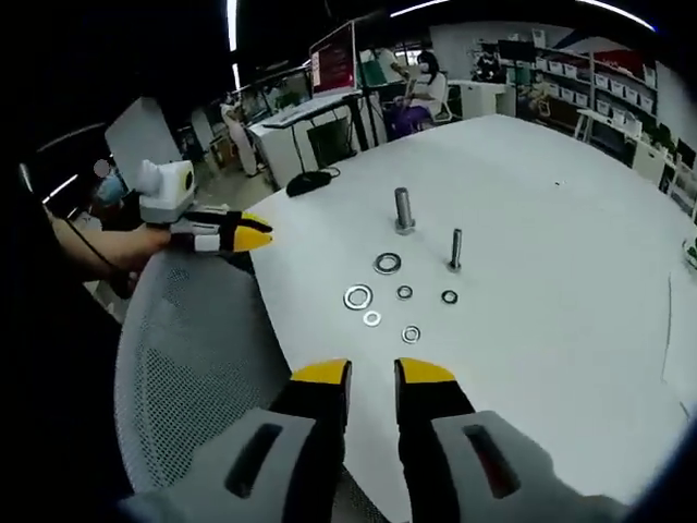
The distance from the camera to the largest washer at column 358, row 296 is 27 centimeters.
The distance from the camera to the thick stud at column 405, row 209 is 31 centimeters.
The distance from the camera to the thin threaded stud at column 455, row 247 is 24 centimeters.
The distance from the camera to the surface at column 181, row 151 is 383 centimeters.
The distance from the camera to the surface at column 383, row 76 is 144 centimeters.
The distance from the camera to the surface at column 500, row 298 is 22 centimeters.
